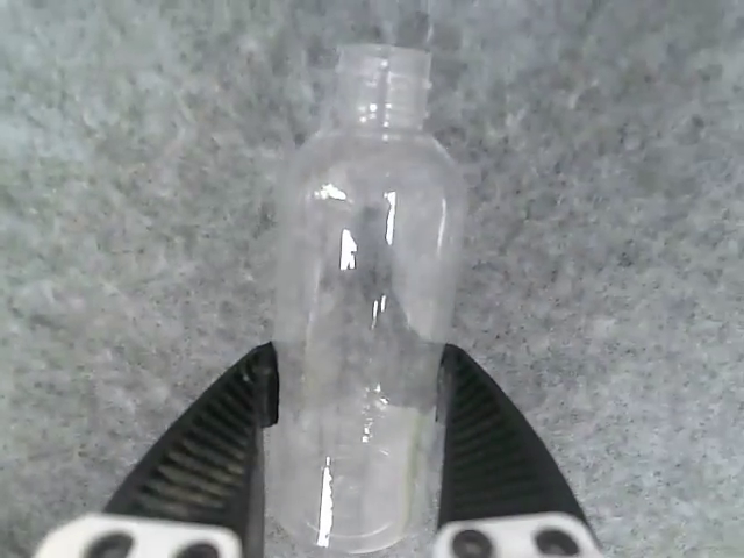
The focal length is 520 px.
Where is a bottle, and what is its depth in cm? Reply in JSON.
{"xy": [373, 206], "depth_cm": 12.5}
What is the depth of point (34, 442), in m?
0.149
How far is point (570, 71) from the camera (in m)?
0.129
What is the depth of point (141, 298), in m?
0.138
